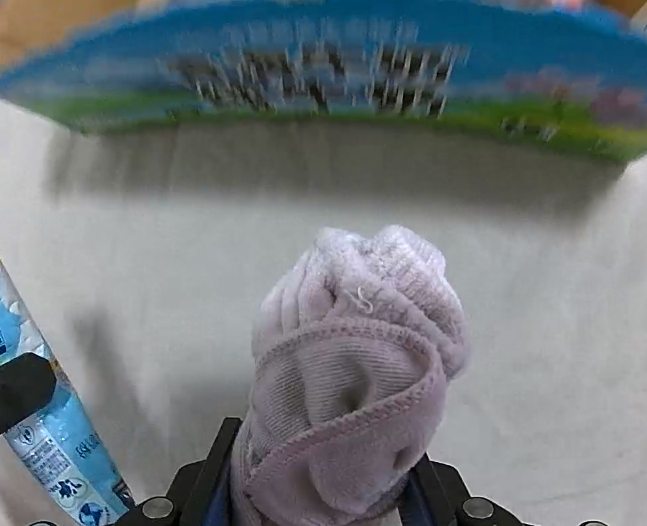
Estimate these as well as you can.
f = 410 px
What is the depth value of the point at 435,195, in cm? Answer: 17.3 centimetres
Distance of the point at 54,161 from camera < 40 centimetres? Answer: yes
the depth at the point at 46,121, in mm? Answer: 230 millimetres
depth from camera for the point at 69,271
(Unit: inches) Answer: 8.3 inches
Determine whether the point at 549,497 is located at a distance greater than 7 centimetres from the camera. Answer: yes
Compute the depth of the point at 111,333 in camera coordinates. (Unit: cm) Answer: 20.0 centimetres
